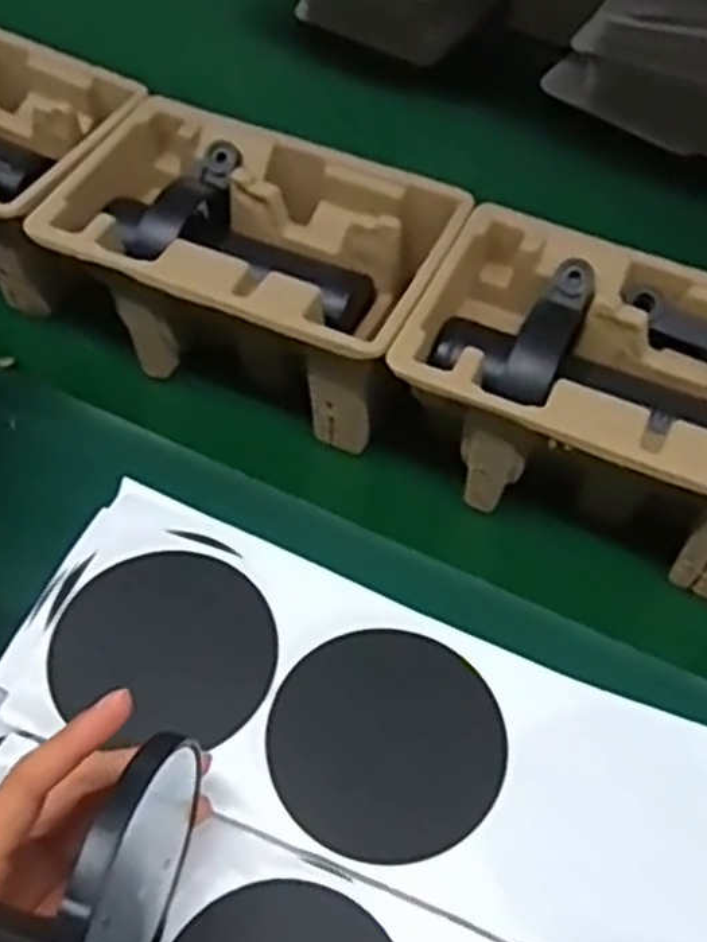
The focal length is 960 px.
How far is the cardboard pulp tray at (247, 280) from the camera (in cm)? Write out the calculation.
Edge pixels: (51, 192), (403, 325)
Real size ≈ 23.4 cm
Apparent size = √((403 − 51)² + (325 − 192)²) = 376 px
Depth = focal length × real size / apparent size = 960 × 23.4 / 376 = 59.7 cm
